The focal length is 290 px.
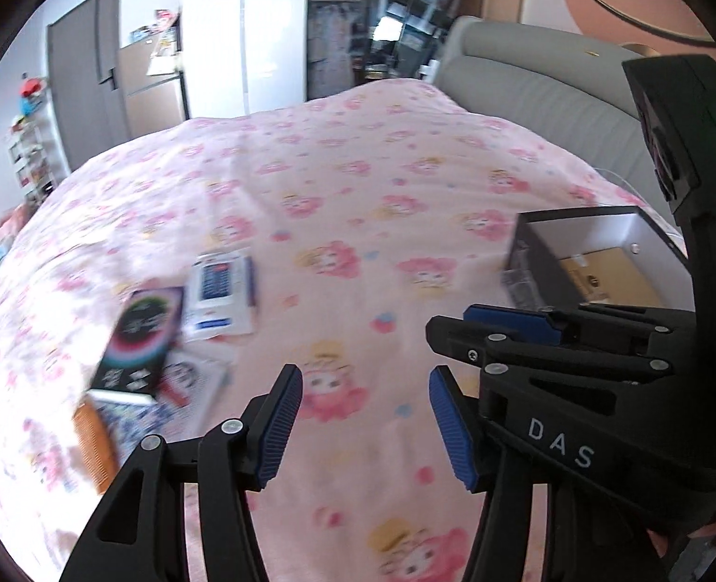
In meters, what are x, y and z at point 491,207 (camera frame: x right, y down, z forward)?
(0.253, -0.159, 0.493)

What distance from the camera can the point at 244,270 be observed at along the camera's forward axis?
1.325 ft

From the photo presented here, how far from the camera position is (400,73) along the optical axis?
1.617 m

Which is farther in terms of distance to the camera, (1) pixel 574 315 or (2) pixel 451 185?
(2) pixel 451 185

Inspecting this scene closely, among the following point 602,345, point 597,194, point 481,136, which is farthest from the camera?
point 481,136

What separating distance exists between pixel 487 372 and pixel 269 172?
707mm

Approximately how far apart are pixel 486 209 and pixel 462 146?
256 millimetres

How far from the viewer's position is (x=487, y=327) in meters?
0.108

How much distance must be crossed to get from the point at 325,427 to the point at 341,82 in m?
2.011

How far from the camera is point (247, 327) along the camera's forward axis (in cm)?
34.4

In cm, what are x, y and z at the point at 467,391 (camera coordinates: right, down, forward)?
(12.1, 11.1, 29.1)

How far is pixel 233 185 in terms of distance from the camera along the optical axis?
58.2 cm

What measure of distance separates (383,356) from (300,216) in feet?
1.059

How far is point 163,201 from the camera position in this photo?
1.831ft

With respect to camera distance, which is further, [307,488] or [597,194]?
[597,194]

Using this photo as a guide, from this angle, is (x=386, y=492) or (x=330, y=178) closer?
(x=386, y=492)

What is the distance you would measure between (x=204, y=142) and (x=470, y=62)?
1122 mm

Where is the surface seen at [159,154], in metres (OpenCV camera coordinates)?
(-0.673, -0.464, 0.728)

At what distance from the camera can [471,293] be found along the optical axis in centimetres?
38.3

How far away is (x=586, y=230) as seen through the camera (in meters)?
0.340

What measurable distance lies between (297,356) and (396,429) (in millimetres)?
138

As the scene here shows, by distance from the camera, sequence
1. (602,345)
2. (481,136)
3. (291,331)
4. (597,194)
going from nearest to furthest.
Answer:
1. (602,345)
2. (291,331)
3. (597,194)
4. (481,136)

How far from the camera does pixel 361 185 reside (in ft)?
1.978
